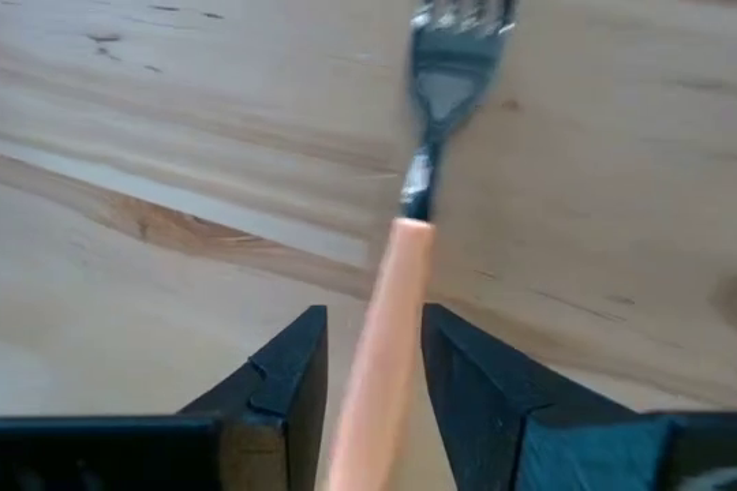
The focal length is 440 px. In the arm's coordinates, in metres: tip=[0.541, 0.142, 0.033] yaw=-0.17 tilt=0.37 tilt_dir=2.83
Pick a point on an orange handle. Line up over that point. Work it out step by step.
Orange handle: pixel (391, 314)
Where the gripper would land: (405, 283)
Gap right in the picture ≈ -0.003 m
Gap up in the picture ≈ -0.011 m
Picture right, in the arm's axes = (cos(yaw), sin(yaw)) = (cos(-0.17), sin(-0.17)) = (0.986, -0.169)
Picture up, in the arm's axes = (-sin(yaw), cos(yaw)) = (0.169, 0.986)
Move = gap right · picture right + gap up · picture up = -0.003 · (0.986, -0.169) + (-0.011) · (0.169, 0.986) = (-0.005, -0.010) m
Goal = tip + move = (0.541, 0.142) + (-0.005, -0.010) = (0.536, 0.132) m
Length of the move = √((-0.005)² + (-0.010)²) = 0.011 m
Lined up before the move (within 0.02 m)? 0.011 < 0.02, so yes
